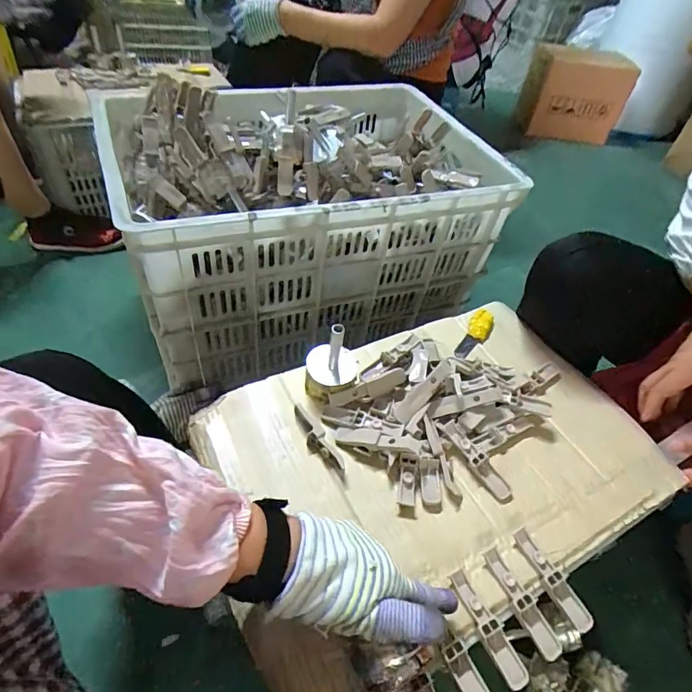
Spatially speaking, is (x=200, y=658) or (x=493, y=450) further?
(x=200, y=658)

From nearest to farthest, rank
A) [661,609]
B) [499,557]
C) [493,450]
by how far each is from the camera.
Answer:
[499,557] → [493,450] → [661,609]

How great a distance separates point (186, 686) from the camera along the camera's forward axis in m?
0.585

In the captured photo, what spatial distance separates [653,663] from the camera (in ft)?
2.185

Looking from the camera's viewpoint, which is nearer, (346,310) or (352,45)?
(346,310)

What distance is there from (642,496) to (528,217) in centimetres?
145.7

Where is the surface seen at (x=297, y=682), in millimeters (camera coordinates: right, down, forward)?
(-40, 278, 364)

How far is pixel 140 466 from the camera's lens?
11.13 inches

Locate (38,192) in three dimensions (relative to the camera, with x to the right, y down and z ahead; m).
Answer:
(-0.711, -0.356, 1.023)

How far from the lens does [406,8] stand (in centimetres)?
94.4

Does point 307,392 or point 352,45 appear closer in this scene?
point 307,392

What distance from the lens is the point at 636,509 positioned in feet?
1.636

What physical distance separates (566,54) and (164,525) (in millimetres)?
2118

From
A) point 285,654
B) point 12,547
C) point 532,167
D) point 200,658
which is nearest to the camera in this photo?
point 12,547

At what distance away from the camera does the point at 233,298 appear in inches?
28.63

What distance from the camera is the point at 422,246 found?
79.6 centimetres

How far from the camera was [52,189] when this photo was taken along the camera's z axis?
3.590ft

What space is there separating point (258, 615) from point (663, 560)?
720 millimetres

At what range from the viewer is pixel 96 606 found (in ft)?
1.989

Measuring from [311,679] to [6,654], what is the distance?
0.248 m

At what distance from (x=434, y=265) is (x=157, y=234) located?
0.496 m

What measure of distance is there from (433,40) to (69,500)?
1288 millimetres

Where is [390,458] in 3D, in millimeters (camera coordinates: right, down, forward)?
(48, 122, 482)
